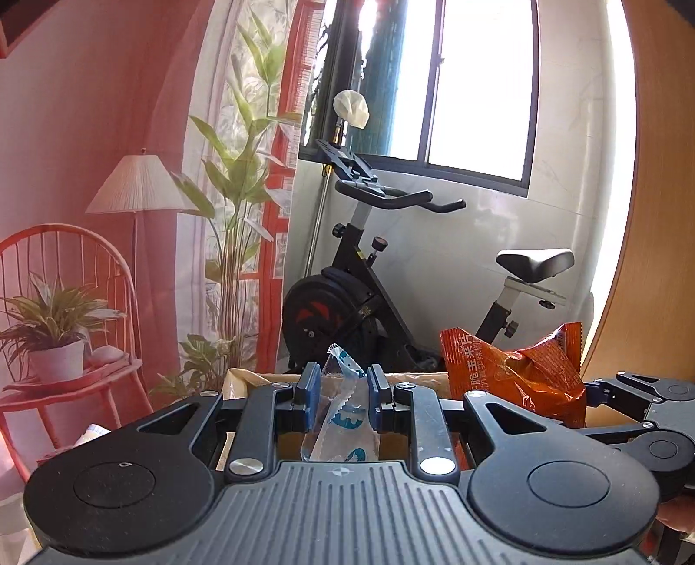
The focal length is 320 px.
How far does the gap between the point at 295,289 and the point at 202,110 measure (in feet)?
2.800

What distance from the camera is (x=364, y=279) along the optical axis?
1.177 m

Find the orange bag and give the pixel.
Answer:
(512, 373)

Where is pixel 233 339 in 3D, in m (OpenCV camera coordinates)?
(-0.323, 0.137, 0.937)

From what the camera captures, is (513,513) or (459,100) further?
(459,100)

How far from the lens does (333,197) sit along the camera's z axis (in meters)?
1.525

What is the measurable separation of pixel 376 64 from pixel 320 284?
123.0cm

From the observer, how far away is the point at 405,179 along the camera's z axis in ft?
4.270

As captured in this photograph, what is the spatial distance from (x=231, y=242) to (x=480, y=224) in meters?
0.883

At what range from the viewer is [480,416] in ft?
0.259

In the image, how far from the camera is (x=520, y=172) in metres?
1.127

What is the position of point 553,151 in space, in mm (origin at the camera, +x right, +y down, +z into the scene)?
(778, -524, 921)

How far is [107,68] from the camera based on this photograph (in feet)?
1.272

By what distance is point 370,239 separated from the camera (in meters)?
1.264

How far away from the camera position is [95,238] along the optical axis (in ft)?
1.674

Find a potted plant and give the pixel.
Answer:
(56, 330)

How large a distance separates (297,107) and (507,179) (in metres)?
0.870

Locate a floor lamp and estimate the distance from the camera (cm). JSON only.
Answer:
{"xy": [134, 187], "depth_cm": 55.1}

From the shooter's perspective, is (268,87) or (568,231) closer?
(268,87)

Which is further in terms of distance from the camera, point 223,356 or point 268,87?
point 223,356

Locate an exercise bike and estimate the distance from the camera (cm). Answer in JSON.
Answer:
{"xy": [369, 282], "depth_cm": 116.5}

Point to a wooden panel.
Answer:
[651,217]
